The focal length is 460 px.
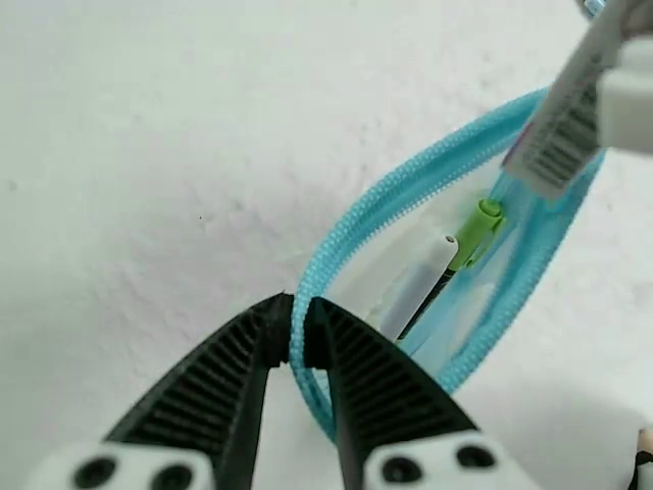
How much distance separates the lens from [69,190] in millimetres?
329

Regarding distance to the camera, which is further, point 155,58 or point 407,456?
point 155,58

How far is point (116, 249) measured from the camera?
320mm

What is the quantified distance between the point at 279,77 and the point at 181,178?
100 mm

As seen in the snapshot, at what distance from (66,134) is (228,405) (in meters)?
0.32

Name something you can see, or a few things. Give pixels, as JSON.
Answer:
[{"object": "white pen", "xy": [418, 281]}, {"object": "clear pouch", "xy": [408, 184]}, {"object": "green clip", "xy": [474, 230]}]

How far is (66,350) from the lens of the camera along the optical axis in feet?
1.02

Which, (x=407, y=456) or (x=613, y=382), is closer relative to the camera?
(x=407, y=456)

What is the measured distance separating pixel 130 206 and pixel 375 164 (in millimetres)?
174

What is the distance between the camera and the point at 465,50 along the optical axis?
325 mm

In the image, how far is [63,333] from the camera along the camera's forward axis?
0.31 metres

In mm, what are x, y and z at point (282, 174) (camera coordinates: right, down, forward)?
(-31, -48, 321)

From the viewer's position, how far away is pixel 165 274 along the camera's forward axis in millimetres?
316

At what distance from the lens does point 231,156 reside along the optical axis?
1.066ft

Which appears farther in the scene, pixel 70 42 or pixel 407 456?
pixel 70 42

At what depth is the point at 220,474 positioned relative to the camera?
76 millimetres

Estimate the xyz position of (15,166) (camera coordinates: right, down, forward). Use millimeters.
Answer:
(-225, -55, 334)

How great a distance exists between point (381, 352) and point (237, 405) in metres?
0.03
